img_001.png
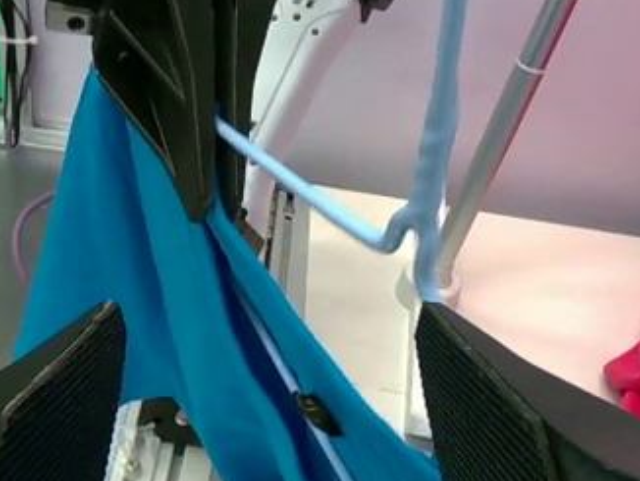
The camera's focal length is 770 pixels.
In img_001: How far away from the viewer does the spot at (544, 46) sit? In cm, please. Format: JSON {"value_cm": 57.0}
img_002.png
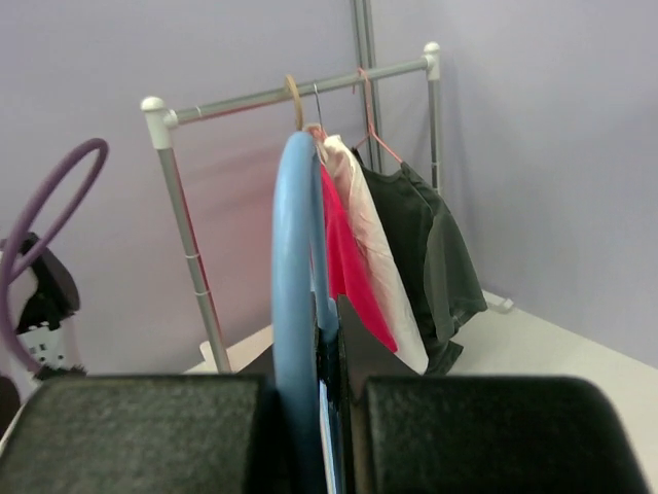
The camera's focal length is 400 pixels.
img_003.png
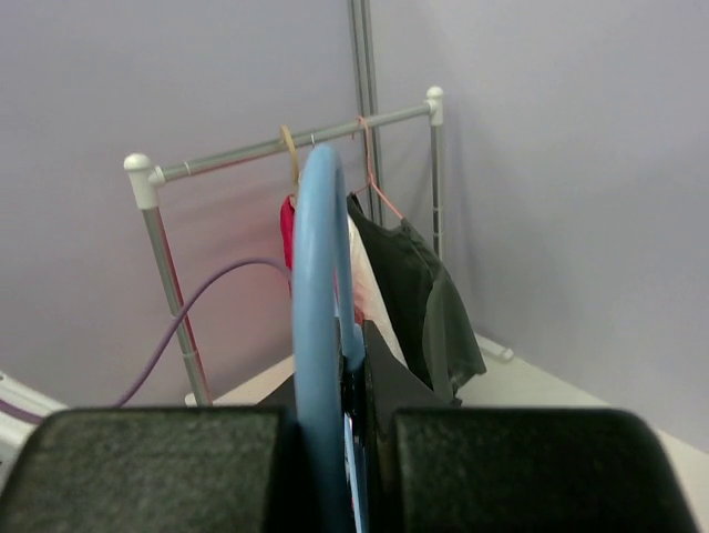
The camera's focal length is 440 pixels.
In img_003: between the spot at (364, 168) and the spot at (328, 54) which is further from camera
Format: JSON {"value": "spot at (364, 168)"}
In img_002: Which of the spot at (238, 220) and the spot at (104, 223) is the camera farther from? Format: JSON {"value": "spot at (238, 220)"}
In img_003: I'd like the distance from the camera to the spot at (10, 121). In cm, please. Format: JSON {"value_cm": 59.0}
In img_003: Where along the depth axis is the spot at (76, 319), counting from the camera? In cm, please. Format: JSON {"value_cm": 71.9}
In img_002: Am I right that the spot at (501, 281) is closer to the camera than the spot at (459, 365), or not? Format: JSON {"value": false}
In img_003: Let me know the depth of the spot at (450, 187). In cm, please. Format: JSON {"value_cm": 87.0}
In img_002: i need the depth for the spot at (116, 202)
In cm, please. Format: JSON {"value_cm": 71.1}
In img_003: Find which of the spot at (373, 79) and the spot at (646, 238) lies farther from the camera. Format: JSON {"value": "spot at (373, 79)"}
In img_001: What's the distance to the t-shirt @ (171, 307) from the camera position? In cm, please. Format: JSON {"value_cm": 26.2}
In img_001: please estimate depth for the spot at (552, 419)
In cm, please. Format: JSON {"value_cm": 8.9}
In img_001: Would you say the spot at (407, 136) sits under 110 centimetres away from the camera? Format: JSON {"value": true}
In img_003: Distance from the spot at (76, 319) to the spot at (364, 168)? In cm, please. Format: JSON {"value_cm": 64.6}
